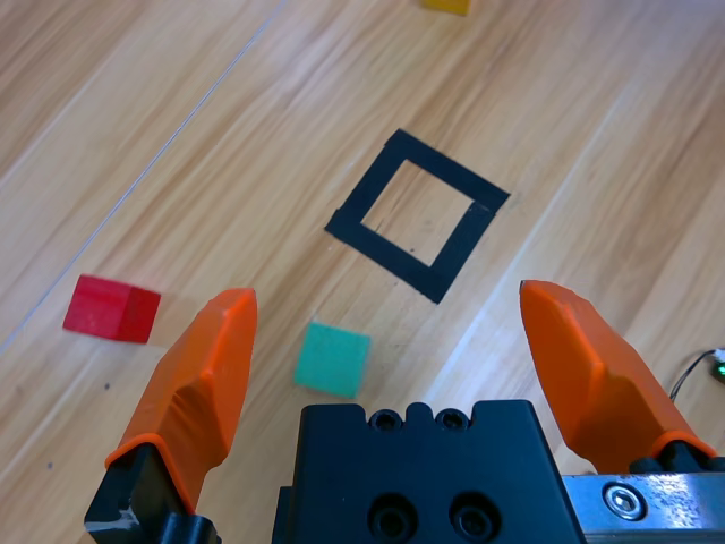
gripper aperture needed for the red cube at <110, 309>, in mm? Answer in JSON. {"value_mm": 38}
